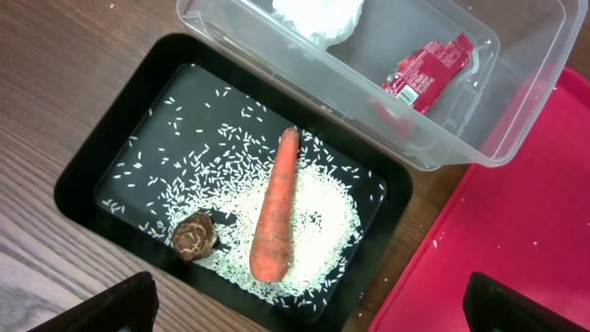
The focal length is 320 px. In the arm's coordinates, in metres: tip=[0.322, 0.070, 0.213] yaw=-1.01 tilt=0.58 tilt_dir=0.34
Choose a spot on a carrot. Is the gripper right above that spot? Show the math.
Carrot: at (270, 254)
Spot straight below the gripper: (281, 238)
Offset right in the image ≈ -0.010 m
Offset up in the image ≈ -0.014 m
Image right, in the arm's axes = (cos(yaw), sin(yaw)) = (cos(-1.01), sin(-1.01)) = (0.532, -0.847)
Image up, in the arm's axes = (-sin(yaw), cos(yaw)) = (0.847, 0.532)
Move = offset right · image right + offset up · image up = -0.010 · (0.532, -0.847) + (-0.014) · (0.847, 0.532) = (-0.017, 0.001) m
Goal = tip + move = (0.322, 0.070) + (-0.017, 0.001) = (0.305, 0.071) m
Distance to move = √((-0.017)² + 0.001²) = 0.017 m
Lined up (within 0.02 m)? 0.017 < 0.02, so yes
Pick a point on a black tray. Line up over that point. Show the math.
Black tray: at (170, 74)
Spot straight below the gripper: (281, 238)
Offset right in the image ≈ -0.111 m
Offset up in the image ≈ 0.156 m
Image right, in the arm's axes = (cos(yaw), sin(yaw)) = (cos(-1.01), sin(-1.01)) = (0.532, -0.847)
Image up, in the arm's axes = (-sin(yaw), cos(yaw)) = (0.847, 0.532)
Move = offset right · image right + offset up · image up = -0.111 · (0.532, -0.847) + 0.156 · (0.847, 0.532) = (0.073, 0.177) m
Goal = tip + move = (0.322, 0.070) + (0.073, 0.177) = (0.395, 0.247) m
Distance to move = √(0.073² + 0.177²) = 0.191 m
Lined up before the move (within 0.02 m)? 0.191 ≥ 0.02, so no
